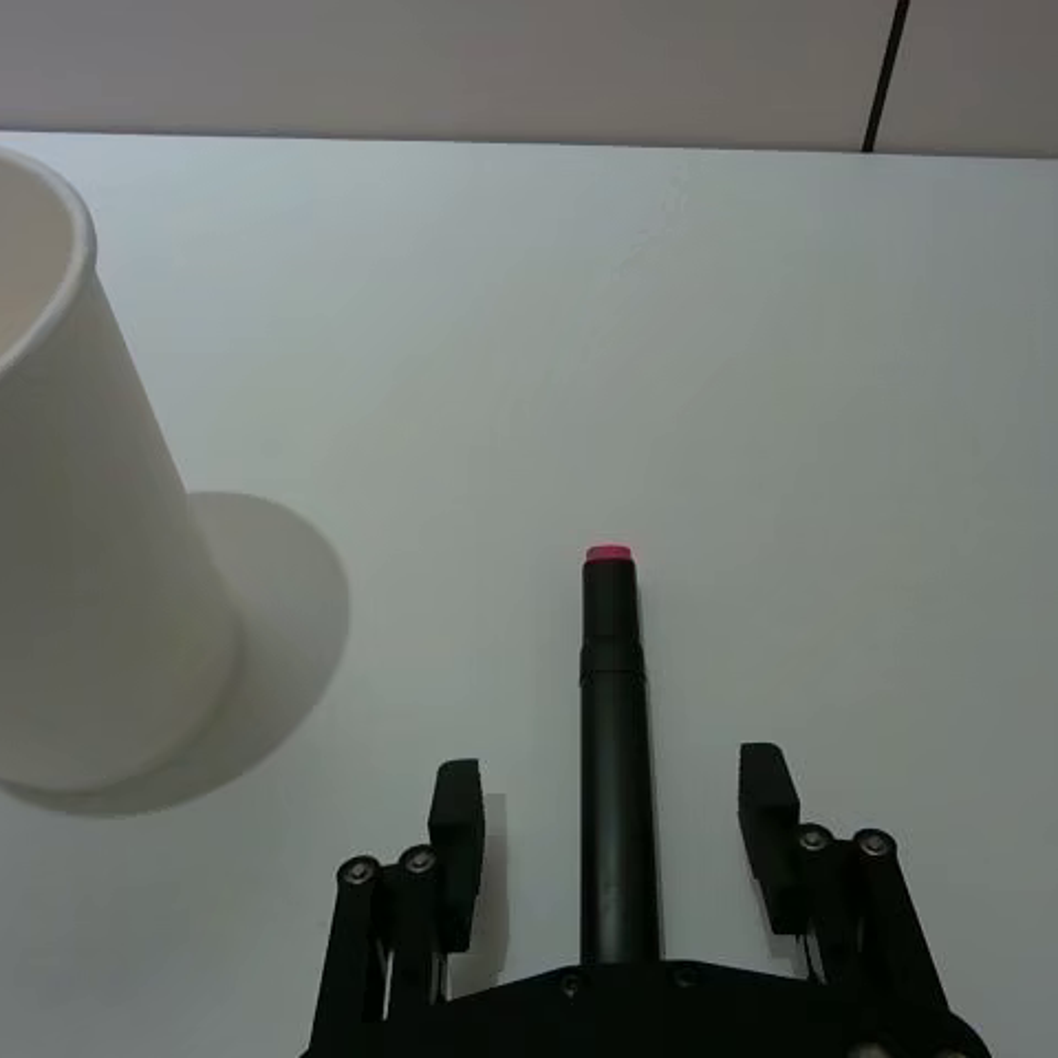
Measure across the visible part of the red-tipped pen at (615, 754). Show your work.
True span ≈ 1.6 cm
Edges: (580, 754), (651, 754)
Apparent span = 651 − 580 = 71 px
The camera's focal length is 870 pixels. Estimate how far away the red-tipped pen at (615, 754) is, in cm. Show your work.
Depth = focal length × true span ÷ apparent span = 870 × 1.6 ÷ 71 = 19.6 cm
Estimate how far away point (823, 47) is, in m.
0.327
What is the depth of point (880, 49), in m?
0.327
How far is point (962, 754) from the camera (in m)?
0.217
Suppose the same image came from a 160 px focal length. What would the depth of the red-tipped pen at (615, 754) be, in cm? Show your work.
Depth = focal length × true span ÷ apparent span = 160 × 1.6 ÷ 71 = 3.6 cm
